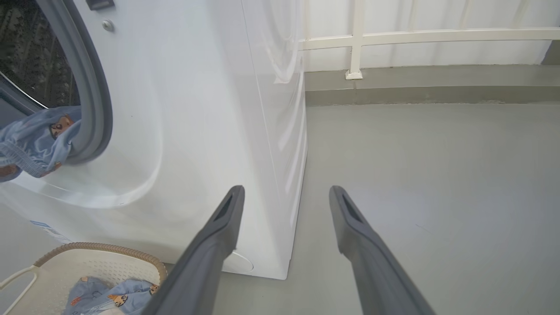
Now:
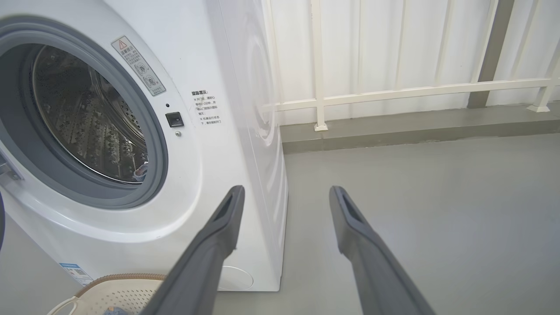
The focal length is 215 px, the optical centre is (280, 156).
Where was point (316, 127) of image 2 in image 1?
[347, 75]
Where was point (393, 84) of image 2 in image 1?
[457, 21]
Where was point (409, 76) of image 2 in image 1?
[480, 11]
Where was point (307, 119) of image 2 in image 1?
[337, 65]
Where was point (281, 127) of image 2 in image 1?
[304, 73]
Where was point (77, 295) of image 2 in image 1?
[36, 264]
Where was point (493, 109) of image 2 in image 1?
out of view
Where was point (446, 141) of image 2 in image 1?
[514, 103]
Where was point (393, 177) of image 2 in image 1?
[444, 144]
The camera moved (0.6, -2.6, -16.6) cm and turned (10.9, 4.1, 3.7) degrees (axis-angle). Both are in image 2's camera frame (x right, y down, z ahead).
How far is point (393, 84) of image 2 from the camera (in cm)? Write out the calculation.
In image 1: (457, 21)
Lens distortion: too large to triangulate
Estimated depth ≈ 105.5 cm
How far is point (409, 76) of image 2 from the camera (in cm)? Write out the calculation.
In image 1: (480, 11)
Lens distortion: too large to triangulate
Estimated depth ≈ 103.3 cm
